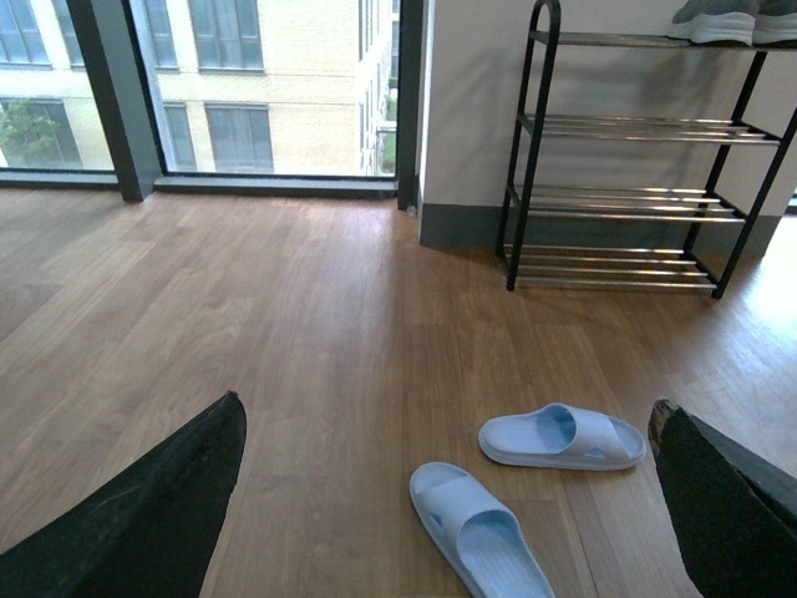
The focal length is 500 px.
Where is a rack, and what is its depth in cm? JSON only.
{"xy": [681, 204], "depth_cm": 126.8}
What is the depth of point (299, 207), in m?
1.57
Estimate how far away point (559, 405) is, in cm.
73.2
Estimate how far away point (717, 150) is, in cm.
121.7
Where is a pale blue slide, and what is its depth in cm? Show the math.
Location: (475, 530)
Edge pixels: (447, 557), (512, 514)
Apparent span = √((512 - 447)² + (557 - 514)²) = 78 px
Physical span ≈ 9.3 cm
Depth = focal length · physical span / apparent span = 500 · 9.3 / 78 = 59.6 cm
